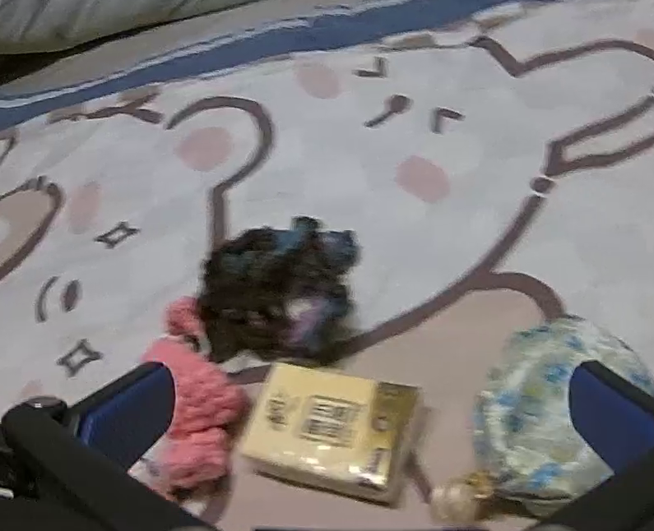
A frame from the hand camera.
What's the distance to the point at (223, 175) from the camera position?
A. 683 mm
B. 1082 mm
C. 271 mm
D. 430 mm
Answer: D.
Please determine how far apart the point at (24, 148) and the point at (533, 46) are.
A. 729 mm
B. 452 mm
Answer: B.
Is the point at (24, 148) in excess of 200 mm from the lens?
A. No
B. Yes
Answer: B.
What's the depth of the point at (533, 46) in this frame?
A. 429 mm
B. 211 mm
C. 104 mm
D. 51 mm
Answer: A.
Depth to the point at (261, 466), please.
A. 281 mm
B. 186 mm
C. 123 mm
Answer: A.
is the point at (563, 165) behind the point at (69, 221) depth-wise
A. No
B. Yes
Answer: A.
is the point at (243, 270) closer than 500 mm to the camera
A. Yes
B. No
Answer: A.
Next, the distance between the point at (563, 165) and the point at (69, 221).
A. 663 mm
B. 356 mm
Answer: B.
